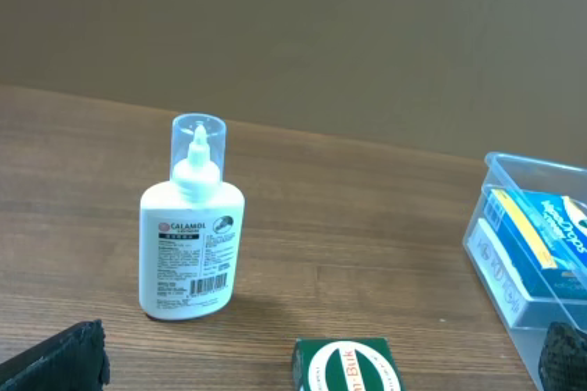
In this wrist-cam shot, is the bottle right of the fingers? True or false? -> false
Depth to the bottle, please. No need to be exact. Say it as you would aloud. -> ten inches
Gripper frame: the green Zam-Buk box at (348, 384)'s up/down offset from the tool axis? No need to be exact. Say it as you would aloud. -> down: six inches
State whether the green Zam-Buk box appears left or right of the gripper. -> right
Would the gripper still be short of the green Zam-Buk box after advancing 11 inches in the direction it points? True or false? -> false
